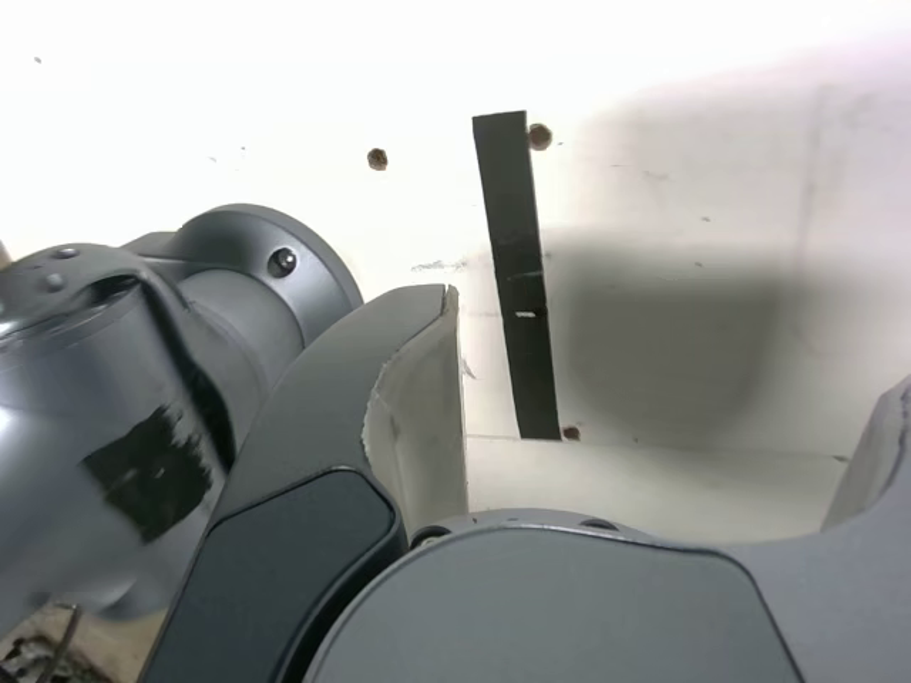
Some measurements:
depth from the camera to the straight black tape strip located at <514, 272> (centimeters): 23
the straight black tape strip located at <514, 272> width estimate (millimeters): 19
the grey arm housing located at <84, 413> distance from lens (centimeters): 15
